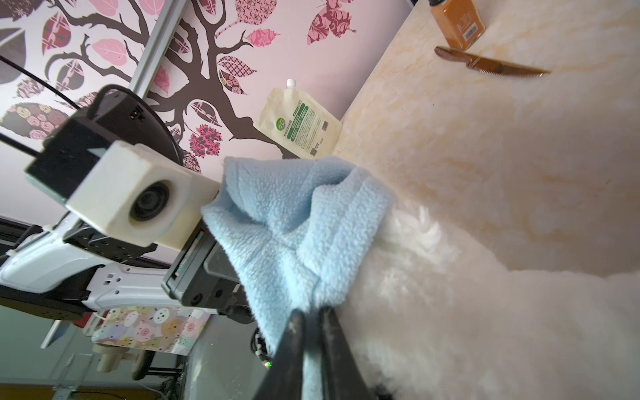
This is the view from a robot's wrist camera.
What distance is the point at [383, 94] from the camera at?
524 mm

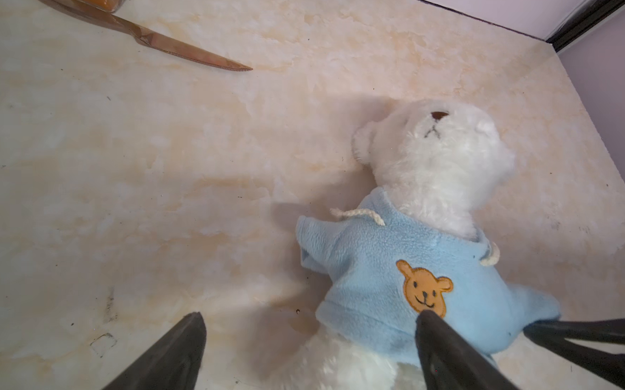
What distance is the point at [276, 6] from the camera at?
326 mm

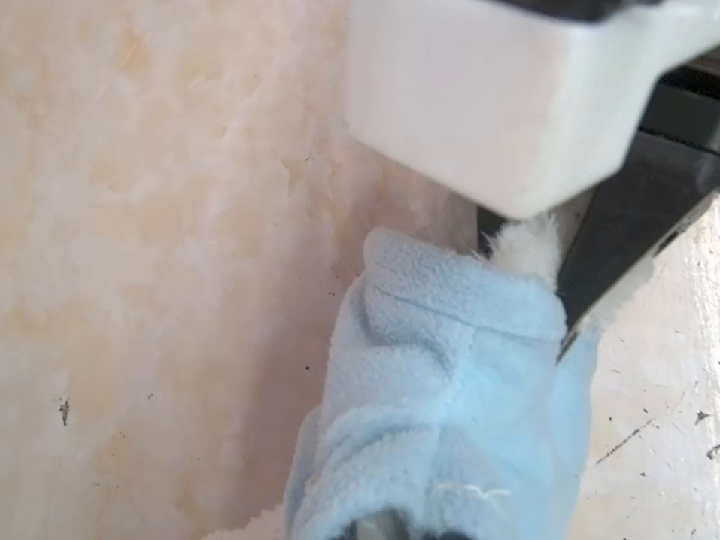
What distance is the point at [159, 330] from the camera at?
323 mm

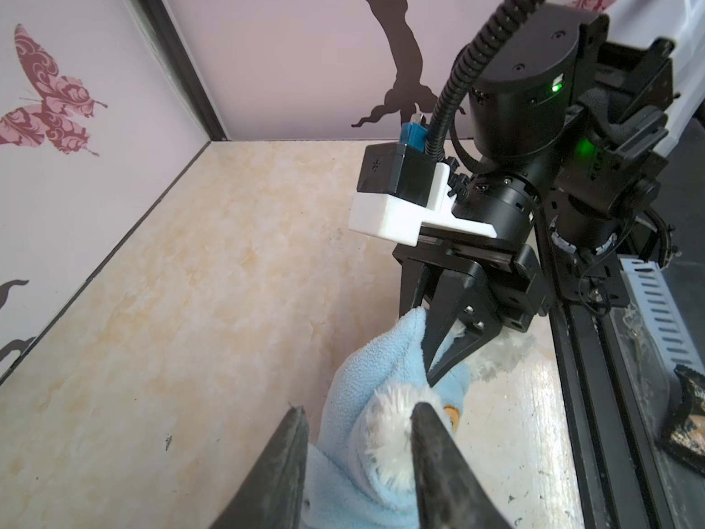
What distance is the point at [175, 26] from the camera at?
639 mm

